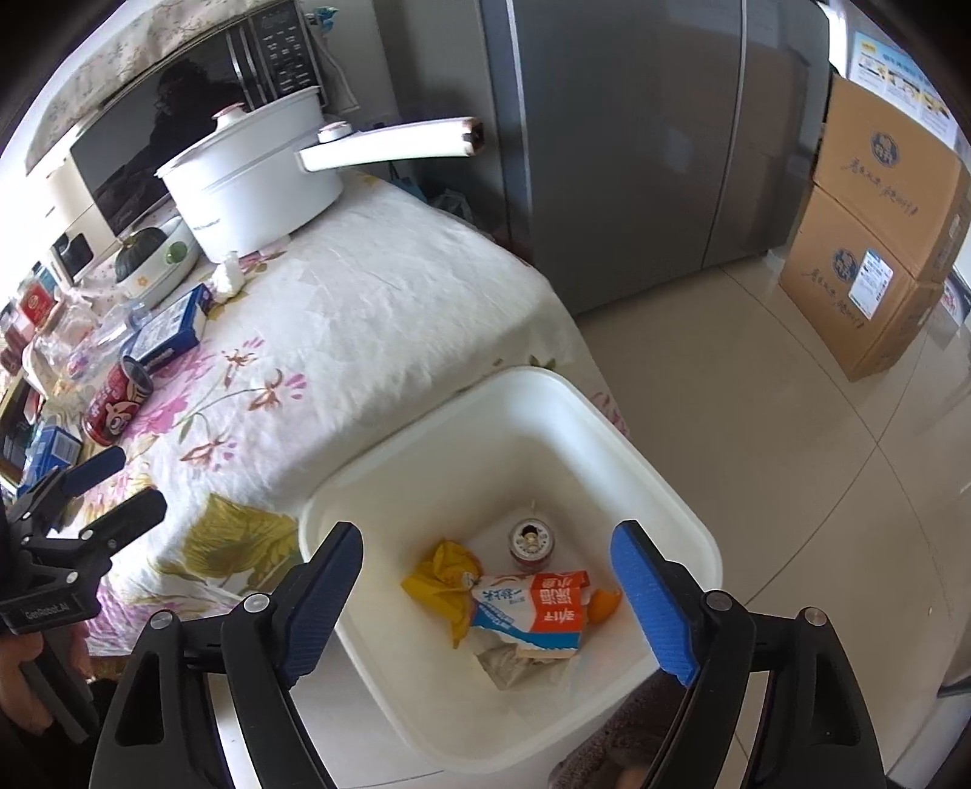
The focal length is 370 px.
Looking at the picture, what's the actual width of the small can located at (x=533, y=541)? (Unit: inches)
2.0 inches
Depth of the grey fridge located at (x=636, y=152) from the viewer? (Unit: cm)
36.7 centimetres
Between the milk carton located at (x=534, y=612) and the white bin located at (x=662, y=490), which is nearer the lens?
The white bin
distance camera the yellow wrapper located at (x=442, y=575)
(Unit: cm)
39.2 centimetres
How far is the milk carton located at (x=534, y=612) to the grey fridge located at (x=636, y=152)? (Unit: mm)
579 millimetres
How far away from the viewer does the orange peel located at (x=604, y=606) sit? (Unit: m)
0.353 metres
